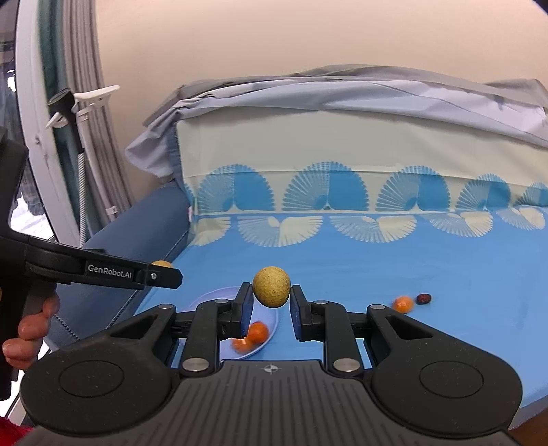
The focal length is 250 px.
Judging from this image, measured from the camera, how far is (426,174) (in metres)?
0.707

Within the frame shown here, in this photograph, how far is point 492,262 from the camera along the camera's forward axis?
476 millimetres

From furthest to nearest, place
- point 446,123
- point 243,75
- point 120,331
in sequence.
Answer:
point 243,75 → point 446,123 → point 120,331

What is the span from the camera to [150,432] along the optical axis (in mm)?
32

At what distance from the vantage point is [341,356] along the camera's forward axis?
61mm

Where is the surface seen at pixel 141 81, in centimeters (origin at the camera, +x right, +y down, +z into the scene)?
(-58.2, -65.8, 89.0)

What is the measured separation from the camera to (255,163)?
2.633ft

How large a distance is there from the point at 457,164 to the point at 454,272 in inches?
15.90

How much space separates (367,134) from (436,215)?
34.8cm

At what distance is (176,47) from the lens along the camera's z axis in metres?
0.802

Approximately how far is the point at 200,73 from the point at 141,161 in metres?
0.416

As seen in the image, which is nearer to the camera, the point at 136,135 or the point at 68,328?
the point at 68,328

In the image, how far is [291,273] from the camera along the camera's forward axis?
2.023 feet

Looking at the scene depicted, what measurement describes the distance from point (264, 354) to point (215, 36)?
105.0 centimetres

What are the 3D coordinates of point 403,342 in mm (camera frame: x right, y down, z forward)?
(39, 33, 63)

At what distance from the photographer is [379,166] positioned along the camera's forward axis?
2.414 ft

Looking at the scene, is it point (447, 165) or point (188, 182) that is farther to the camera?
point (188, 182)

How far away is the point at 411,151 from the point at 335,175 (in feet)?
0.870

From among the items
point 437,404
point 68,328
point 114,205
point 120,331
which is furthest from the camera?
point 114,205

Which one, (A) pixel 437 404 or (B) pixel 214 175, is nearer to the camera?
(A) pixel 437 404

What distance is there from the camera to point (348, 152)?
0.742 meters

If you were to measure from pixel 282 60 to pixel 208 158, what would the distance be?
44.8cm

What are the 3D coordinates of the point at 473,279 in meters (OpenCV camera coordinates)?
(0.470, 0.115, 0.456)
